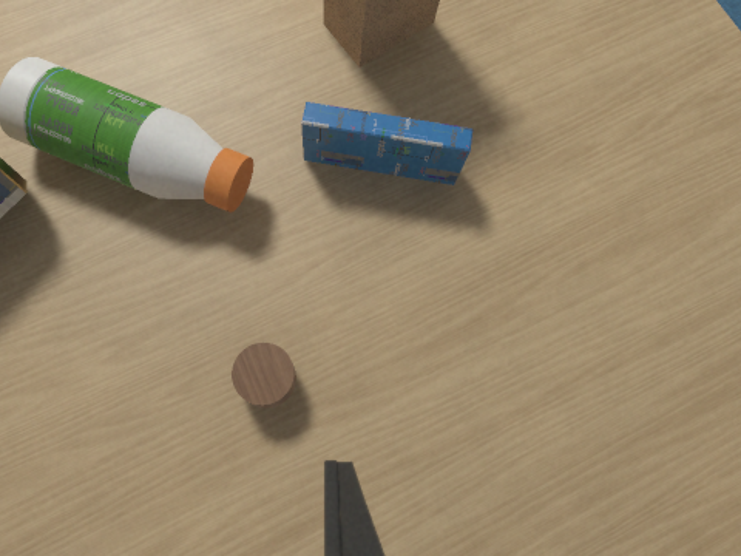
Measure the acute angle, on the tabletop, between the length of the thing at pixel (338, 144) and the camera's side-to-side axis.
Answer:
Approx. 9°
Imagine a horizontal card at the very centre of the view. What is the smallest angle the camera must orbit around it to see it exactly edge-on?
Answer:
Approx. 74°
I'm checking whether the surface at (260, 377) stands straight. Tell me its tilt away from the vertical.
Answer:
Approx. 90°
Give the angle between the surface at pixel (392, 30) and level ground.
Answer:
Approx. 90°
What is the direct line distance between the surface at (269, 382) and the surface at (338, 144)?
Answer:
Approx. 5.0 inches
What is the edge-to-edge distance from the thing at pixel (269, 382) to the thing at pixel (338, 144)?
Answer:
Approx. 4.2 inches
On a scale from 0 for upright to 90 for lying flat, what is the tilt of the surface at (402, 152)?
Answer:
Approx. 0°
